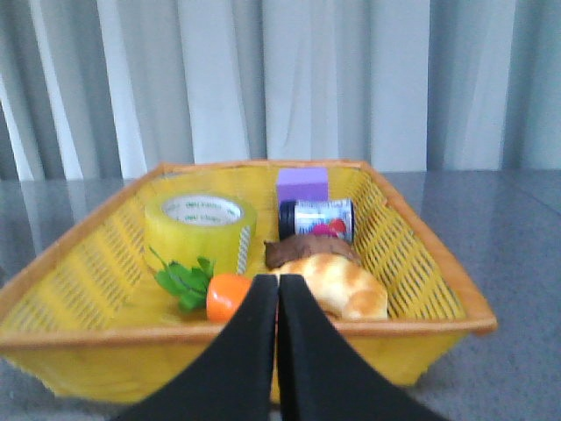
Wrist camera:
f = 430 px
What's the depth of pixel (551, 260) in this frame? [cm] Leave out the unit. 43.7
Report the depth value at pixel (24, 33). [cm] Leave out the unit. 68.1
Does pixel (394, 82) appear deeper in the image than pixel (86, 389)? True or false? True.
Distance of pixel (413, 40) from the lens? [cm] Leave out the unit. 64.9
Compute the depth of pixel (186, 210) in camera coordinates. [cm] Leave out the unit. 45.7
Distance from camera to pixel (138, 391): does it exceed 20 cm? True or false? True.
